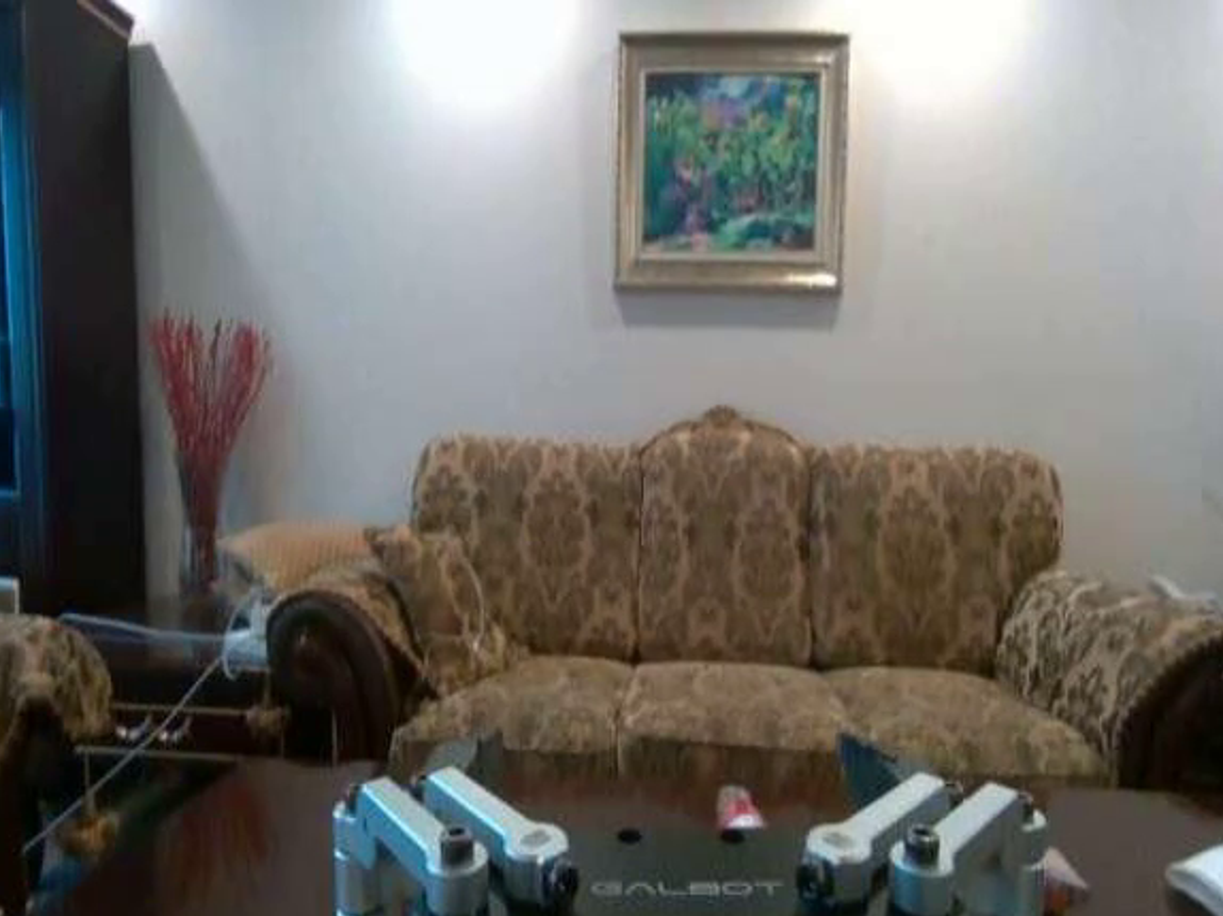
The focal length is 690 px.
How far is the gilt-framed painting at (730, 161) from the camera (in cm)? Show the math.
True size ≈ 79.8 cm
Opposite edges: (617, 160), (847, 163)
Size in the image = sqrt((847 - 617)^2 + (163 - 160)^2) = 230 px
Depth = focal length * true size / size in the image = 690 * 79.8 / 230 = 239.4 cm
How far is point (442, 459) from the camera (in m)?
2.232
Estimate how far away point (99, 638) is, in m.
1.906
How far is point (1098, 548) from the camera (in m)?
2.381
